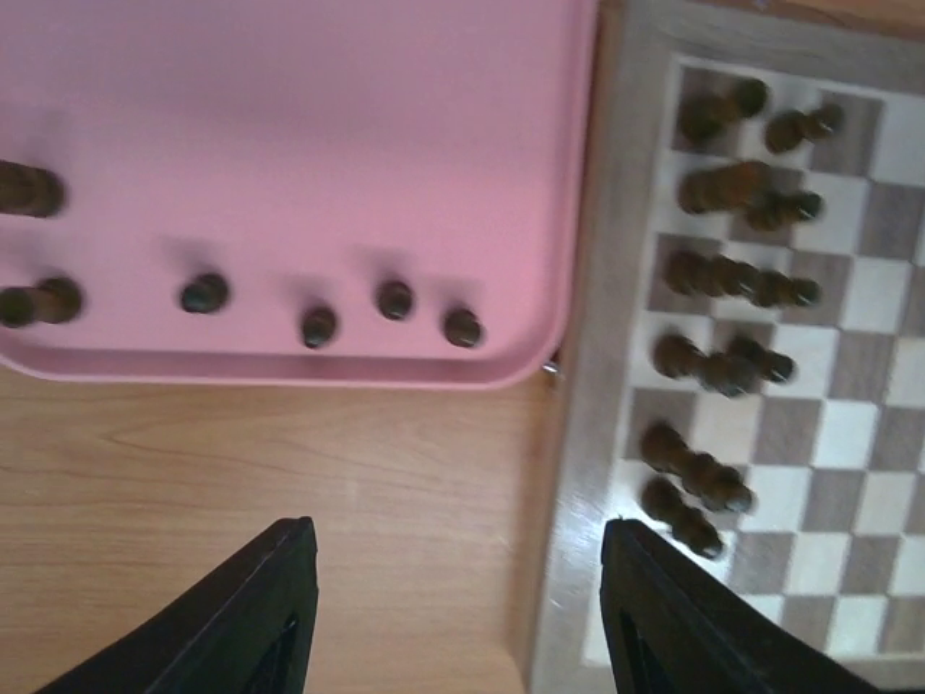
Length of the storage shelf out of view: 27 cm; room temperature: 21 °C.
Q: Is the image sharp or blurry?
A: The image is somewhat blurry, with soft detail on the small pieces.
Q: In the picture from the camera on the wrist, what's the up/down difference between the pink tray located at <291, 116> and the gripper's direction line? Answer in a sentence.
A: For the arm to point straight at the pink tray located at <291, 116>, its up/down shift in the gripper's own frame is 6.2 centimetres up.
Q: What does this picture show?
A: A top-down view of a pink tray and a checkered game board, both holding small dark pieces, with two black gripper fingers at the bottom edge.
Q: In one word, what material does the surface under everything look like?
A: Wood
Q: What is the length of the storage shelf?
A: The storage shelf is 27 cm long.
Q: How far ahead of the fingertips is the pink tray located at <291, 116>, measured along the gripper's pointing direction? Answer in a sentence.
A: The approach-axis offset between the TCP and the pink tray located at <291, 116> is 15.4 centimetres.
